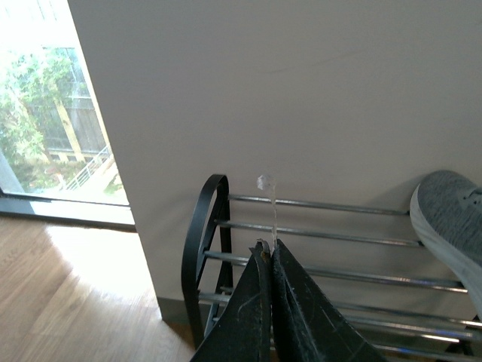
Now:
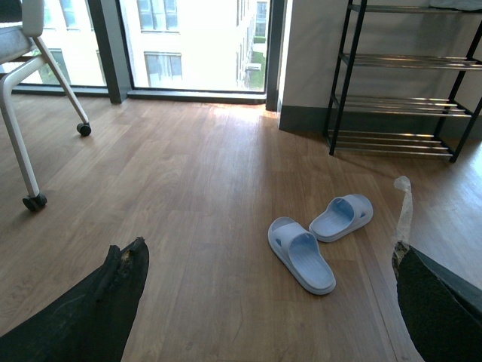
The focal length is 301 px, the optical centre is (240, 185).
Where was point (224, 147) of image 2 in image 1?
hidden
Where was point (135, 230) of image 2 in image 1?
hidden
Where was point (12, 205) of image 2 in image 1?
out of view
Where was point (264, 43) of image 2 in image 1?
hidden
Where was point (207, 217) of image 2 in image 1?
hidden
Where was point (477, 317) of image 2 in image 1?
on the gripper
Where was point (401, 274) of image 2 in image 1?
on the gripper
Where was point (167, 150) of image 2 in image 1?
hidden
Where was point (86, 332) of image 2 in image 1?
on the gripper
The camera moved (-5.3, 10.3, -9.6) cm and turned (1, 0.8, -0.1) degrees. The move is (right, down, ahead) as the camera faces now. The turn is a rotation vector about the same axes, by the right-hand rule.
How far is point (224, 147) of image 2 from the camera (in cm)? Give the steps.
In image 1: hidden, so can't triangulate
Depth ≈ 126.5 cm
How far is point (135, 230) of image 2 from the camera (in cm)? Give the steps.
In image 1: hidden, so can't triangulate
Depth ≈ 83.2 cm
